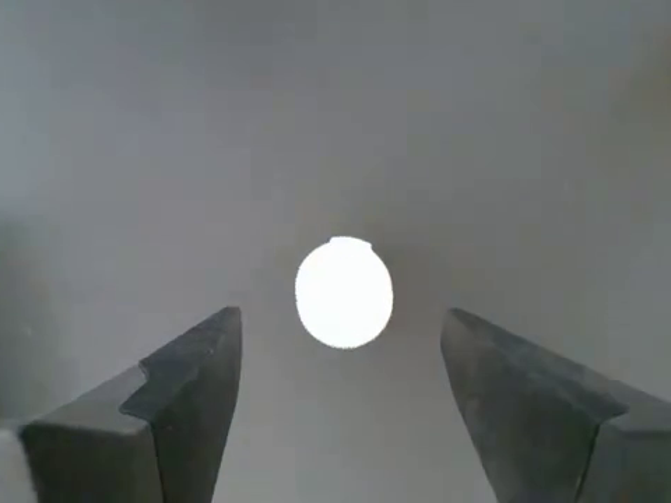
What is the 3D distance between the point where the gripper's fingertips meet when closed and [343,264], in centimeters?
2.2

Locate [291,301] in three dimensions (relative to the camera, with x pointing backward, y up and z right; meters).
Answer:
(-0.187, -0.021, -0.019)

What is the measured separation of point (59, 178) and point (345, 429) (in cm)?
16.9

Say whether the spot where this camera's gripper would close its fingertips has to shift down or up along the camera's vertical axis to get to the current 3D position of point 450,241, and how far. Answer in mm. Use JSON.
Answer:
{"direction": "up", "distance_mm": 24}

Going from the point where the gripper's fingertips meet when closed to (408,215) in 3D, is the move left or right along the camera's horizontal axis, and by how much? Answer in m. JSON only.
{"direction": "right", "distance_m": 0.027}

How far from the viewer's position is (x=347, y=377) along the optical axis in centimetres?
18.5

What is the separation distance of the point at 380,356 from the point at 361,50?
12.3cm

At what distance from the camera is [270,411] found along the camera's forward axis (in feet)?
0.618

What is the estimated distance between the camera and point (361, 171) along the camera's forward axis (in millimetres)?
184

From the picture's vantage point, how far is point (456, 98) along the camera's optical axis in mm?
180

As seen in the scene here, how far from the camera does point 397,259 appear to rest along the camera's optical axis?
0.599 feet

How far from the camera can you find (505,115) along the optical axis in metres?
0.178

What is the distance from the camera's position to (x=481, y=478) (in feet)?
0.591

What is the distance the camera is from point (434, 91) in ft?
0.592

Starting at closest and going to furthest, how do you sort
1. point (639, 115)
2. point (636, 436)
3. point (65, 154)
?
point (636, 436) < point (639, 115) < point (65, 154)

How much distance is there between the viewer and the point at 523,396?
2.97 inches

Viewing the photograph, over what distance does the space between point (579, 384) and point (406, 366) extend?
0.116 metres

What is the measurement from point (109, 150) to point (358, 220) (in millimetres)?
115

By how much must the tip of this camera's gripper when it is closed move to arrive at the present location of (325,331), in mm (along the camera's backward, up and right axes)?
(-15, -2, -4)

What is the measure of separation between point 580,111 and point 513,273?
0.065 m

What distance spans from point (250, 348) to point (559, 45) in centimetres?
16.8

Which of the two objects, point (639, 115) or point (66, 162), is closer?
point (639, 115)

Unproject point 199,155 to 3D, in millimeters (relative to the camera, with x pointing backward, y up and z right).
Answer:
(-190, 41, -59)

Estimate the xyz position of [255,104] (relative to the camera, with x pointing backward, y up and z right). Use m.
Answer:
(-0.188, 0.062, -0.034)

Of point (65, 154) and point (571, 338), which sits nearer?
point (571, 338)

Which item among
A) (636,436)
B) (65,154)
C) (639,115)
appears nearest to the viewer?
(636,436)
